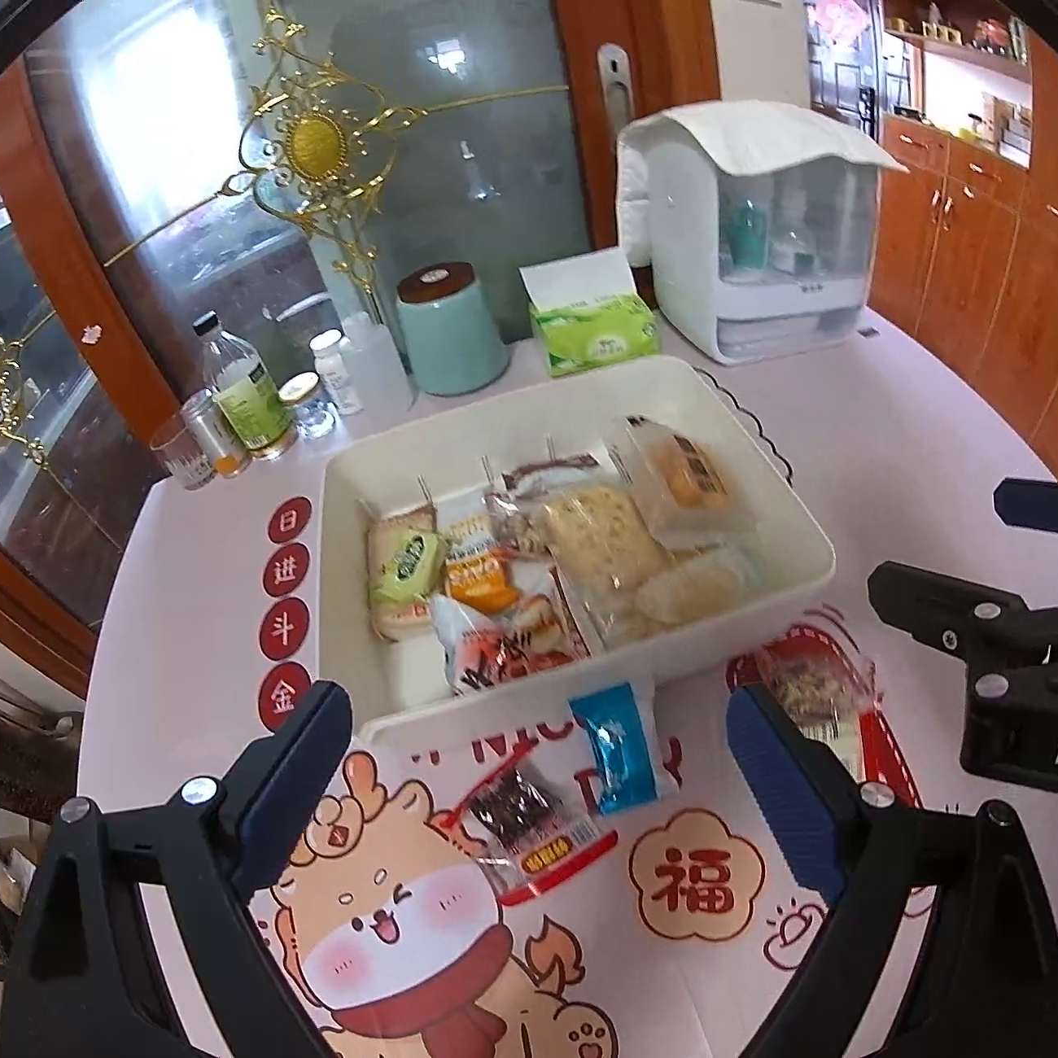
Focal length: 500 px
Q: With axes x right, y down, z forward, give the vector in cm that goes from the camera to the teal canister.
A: (-8.2, -21.3, 50.8)
